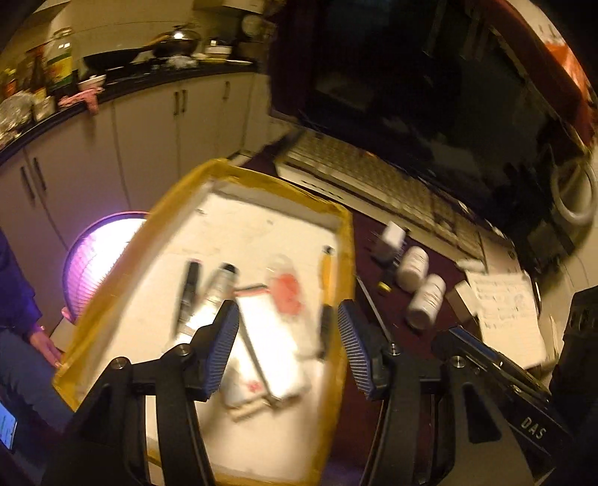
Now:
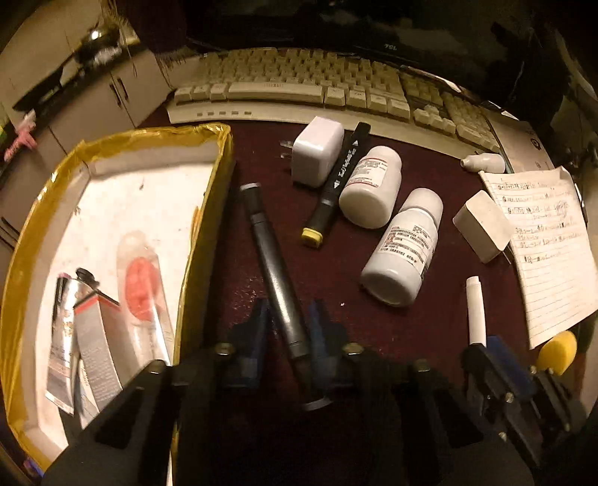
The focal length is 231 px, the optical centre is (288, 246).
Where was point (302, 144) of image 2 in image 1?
[388, 239]
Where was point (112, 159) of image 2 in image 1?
[248, 189]
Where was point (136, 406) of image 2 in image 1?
on the gripper
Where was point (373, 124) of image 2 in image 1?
[410, 230]
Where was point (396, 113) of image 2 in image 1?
[426, 225]
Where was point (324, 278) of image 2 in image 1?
[387, 311]
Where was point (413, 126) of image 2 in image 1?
[433, 236]
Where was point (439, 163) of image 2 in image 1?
[443, 263]
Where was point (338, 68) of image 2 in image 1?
[396, 181]
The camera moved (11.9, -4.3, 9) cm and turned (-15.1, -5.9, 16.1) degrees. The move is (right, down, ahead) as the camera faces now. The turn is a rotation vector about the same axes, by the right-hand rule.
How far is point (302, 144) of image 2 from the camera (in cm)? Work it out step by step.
Same point in image 1: (388, 239)
Lens distortion: too large to triangulate
Depth ≈ 13.9 cm
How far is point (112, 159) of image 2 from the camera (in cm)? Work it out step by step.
Same point in image 1: (248, 189)
Lens distortion: too large to triangulate
Depth ≈ 16.3 cm
